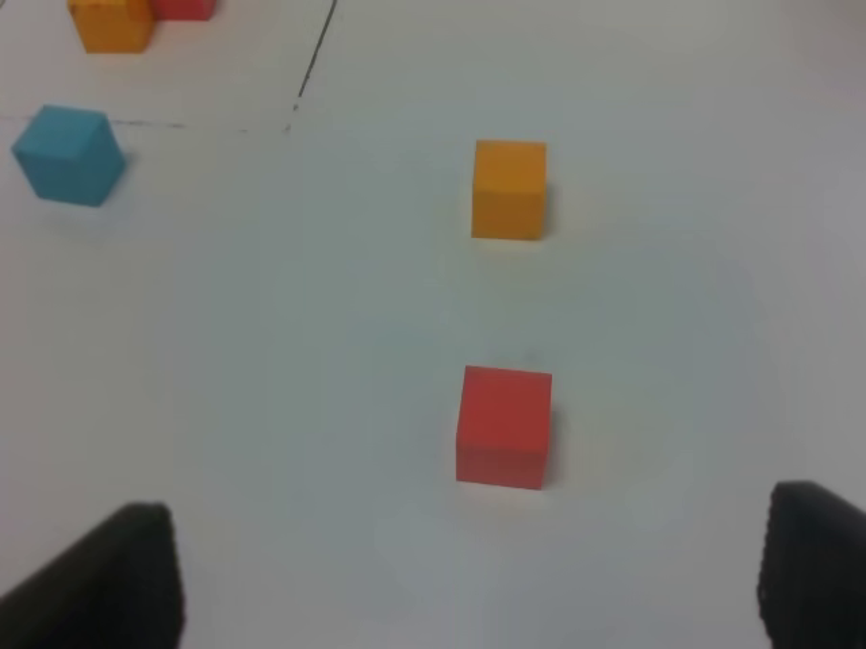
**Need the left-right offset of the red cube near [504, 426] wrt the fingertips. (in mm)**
right: 26

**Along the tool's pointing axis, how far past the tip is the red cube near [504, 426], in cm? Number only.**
19.3

